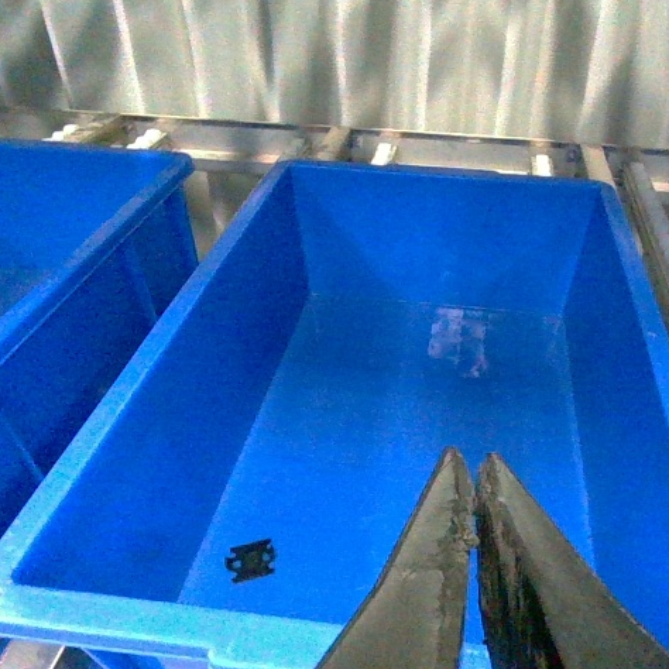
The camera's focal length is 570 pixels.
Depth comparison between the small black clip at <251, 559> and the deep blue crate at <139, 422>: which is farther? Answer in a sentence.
Of the small black clip at <251, 559> and the deep blue crate at <139, 422>, the more remote from the camera is the small black clip.
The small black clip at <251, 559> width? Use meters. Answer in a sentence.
A gripper closing on the small black clip at <251, 559> needs an opening of about 0.038m.
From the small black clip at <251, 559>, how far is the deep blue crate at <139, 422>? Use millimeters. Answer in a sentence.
The straight-line distance between the small black clip at <251, 559> and the deep blue crate at <139, 422> is 148mm.
